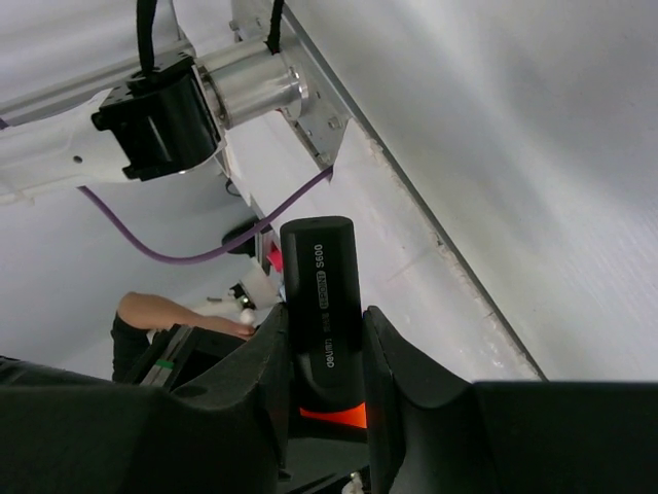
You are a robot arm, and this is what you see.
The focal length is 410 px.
Q1. Between point (83, 117) and point (589, 97), which is nearer the lens?
[A] point (589, 97)
[B] point (83, 117)
A1. A

Q2. Depth of point (239, 262) from the viewer?
[A] 188.8cm
[B] 114.3cm
[C] 311.8cm
A2. A

Q3. How far from the camera would you say point (525, 359) is?
[A] 118.5cm
[B] 59.6cm
[C] 30.0cm
A3. C

Q4. For this image, determine the depth of point (234, 289).
[A] 106.1cm
[B] 48.3cm
[C] 71.6cm
A4. A

